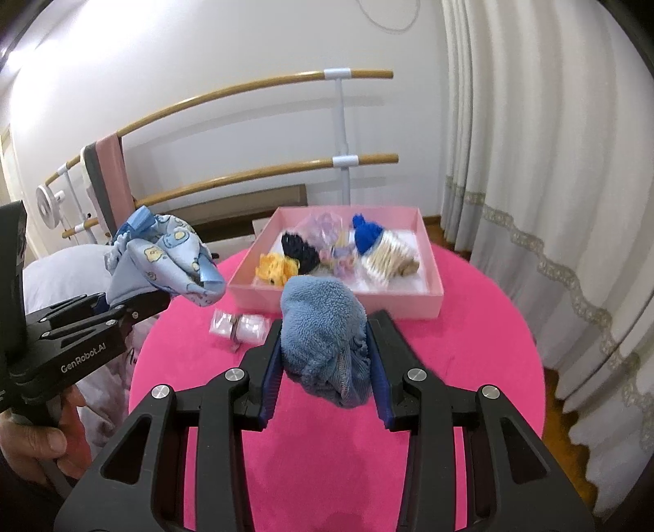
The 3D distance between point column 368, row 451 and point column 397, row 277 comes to 25 cm.
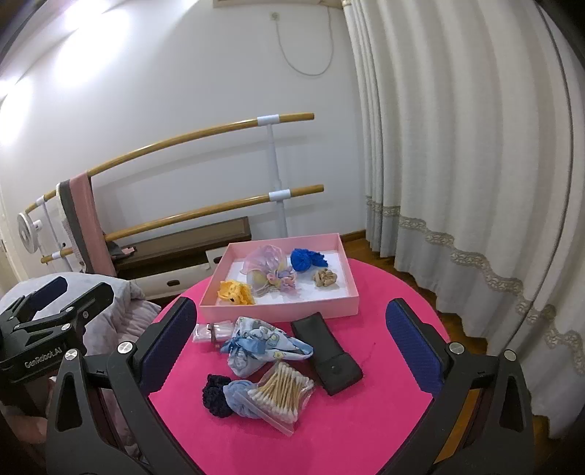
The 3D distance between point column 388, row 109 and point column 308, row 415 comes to 145 cm.
